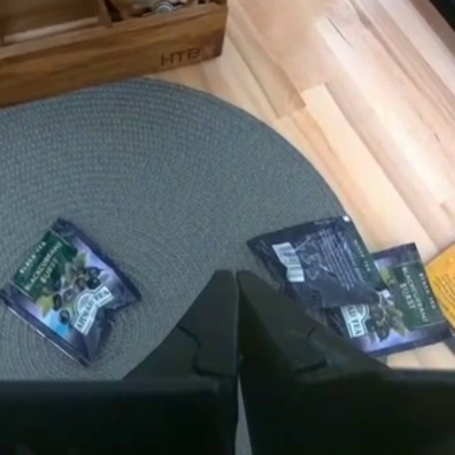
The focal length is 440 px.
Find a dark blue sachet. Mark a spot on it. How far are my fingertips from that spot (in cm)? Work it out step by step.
Where the fingertips would meet: at (236, 289), depth ~ 10.9 cm
Dark blue sachet: at (69, 291), depth ~ 26.4 cm
Ahead = object depth - fingertip depth = 26.4 - 10.9 = 15.5 cm
Right of the fingertips ~ -8.7 cm
Down from the fingertips ~ 2.8 cm
Distance = sqrt(ahead**2 + right**2 + down**2) = sqrt(15.5**2 + (-8.7)**2 + 2.8**2) = 18.0 cm
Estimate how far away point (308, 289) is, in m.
0.267
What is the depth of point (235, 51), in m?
0.348
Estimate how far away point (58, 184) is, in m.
0.301
